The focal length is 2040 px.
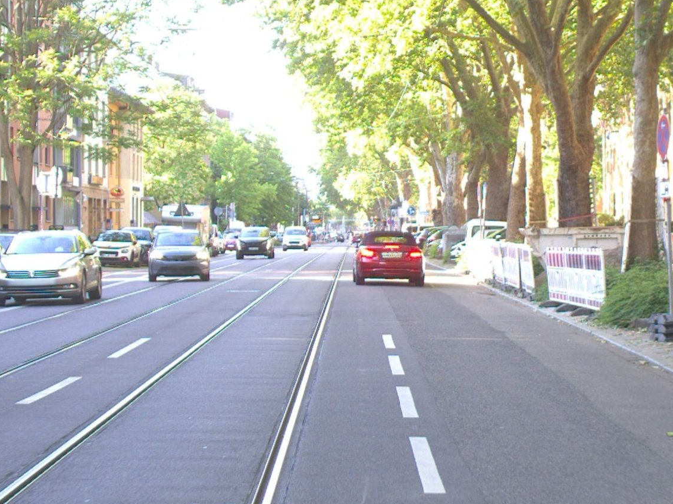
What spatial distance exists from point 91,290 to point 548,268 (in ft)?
31.2

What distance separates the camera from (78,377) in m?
19.6

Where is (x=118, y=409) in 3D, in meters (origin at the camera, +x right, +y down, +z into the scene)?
(-1.77, 1.27, 16.57)

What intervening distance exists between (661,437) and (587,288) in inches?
857

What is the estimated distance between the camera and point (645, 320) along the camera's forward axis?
96.1 ft

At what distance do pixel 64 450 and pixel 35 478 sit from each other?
5.24ft

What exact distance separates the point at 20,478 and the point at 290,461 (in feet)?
6.57

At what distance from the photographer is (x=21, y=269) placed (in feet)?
131

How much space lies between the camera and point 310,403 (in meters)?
16.9

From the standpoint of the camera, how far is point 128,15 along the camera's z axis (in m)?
75.8

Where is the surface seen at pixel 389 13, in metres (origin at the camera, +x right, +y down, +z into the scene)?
(1.57, -7.03, 60.32)

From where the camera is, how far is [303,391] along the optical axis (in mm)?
18236

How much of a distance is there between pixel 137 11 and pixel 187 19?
3.16 meters

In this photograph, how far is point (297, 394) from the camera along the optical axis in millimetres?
17798

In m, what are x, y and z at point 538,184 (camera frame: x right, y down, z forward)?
(7.38, -2.45, 74.19)

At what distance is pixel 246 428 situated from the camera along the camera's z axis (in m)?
15.0

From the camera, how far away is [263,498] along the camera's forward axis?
11.3m
